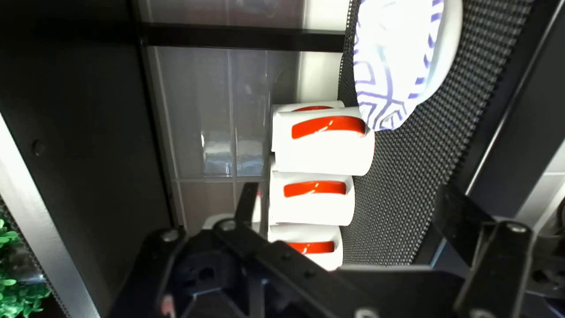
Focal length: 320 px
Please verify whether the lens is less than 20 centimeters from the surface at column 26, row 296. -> nope
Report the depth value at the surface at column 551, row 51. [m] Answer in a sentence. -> The surface at column 551, row 51 appears at a camera distance of 0.16 meters.
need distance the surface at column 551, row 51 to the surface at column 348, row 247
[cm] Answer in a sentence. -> The 3D distance between the surface at column 551, row 51 and the surface at column 348, row 247 comes to 35 centimeters.
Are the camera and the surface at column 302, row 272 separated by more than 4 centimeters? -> yep
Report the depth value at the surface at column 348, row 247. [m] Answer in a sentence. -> Relative to the camera, the surface at column 348, row 247 sits at a depth of 0.46 meters.
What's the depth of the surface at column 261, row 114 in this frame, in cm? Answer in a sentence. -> The camera sees the surface at column 261, row 114 at a depth of 52 centimeters.
